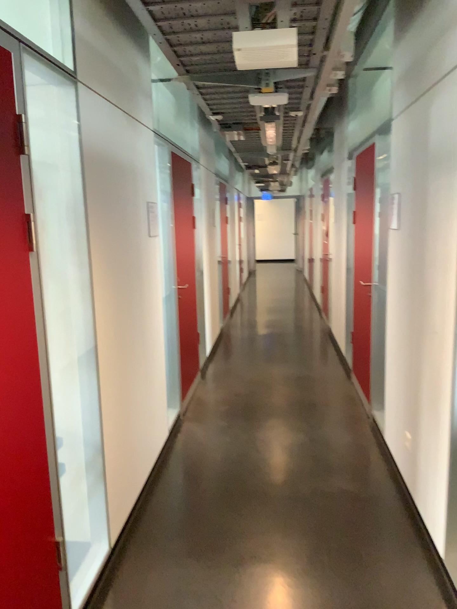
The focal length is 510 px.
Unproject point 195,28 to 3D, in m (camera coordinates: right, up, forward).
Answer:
(-0.13, 1.10, 2.07)

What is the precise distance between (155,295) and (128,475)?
1.09 m

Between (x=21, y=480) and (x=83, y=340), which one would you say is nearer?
(x=21, y=480)

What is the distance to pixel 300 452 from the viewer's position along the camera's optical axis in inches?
136

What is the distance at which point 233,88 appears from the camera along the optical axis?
2.93 metres

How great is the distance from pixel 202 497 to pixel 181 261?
6.25 feet

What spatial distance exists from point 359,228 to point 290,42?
2172 mm

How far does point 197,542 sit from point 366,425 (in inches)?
69.8

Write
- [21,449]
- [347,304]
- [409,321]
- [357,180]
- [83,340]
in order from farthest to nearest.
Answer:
[347,304] → [357,180] → [409,321] → [83,340] → [21,449]

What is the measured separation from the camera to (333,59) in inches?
110

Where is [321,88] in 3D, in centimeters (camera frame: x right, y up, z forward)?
(55, 123, 298)

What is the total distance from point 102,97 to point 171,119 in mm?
1568

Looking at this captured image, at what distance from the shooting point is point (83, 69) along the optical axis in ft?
6.80

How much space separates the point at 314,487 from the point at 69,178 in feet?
7.24

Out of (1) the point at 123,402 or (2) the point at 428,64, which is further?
(1) the point at 123,402

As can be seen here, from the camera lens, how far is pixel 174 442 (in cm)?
366

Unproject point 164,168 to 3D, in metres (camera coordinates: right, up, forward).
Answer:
(-0.45, 0.92, 3.62)

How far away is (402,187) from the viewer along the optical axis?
106 inches

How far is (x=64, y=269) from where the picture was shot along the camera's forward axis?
1.89 metres

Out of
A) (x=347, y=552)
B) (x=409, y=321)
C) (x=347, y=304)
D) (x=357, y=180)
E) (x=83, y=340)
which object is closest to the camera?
(x=83, y=340)

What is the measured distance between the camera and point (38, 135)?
1.72 m

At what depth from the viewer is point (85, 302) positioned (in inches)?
84.1

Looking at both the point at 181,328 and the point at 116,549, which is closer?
the point at 116,549
